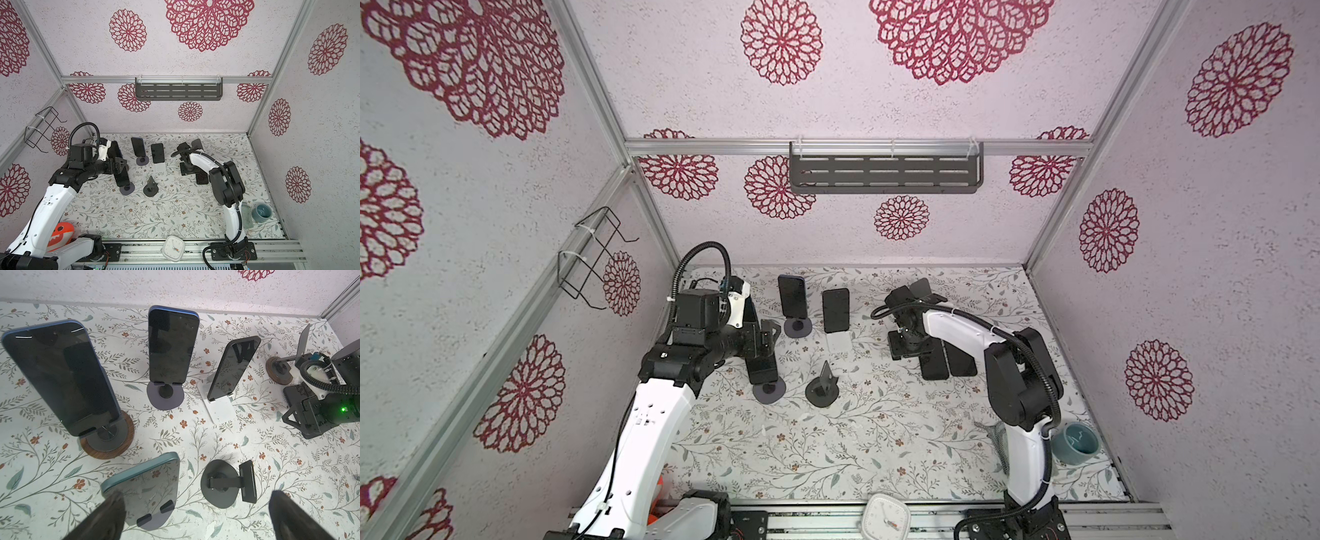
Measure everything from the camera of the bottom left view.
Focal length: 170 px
(1) Tell me the along-axis distance from the gripper's tips to the teal-edged phone seen at (150, 484). Tell me briefly.
Solution: Still 2.4 inches.
(2) How far to the side of the end effector does the teal-edged phone seen at (150, 484) lie? Tell me briefly.
Solution: Just about 2.0 inches left.
